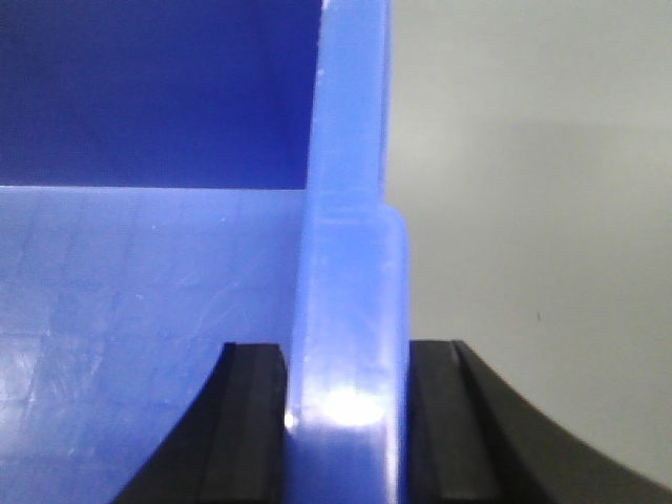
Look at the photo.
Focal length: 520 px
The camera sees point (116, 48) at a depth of 0.216m.
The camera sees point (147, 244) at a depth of 0.300m.
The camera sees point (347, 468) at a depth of 0.086m.
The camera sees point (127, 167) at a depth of 0.302m.
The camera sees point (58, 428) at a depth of 0.267m.
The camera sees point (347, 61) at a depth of 0.120m.
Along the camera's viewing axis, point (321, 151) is 0.110m out.
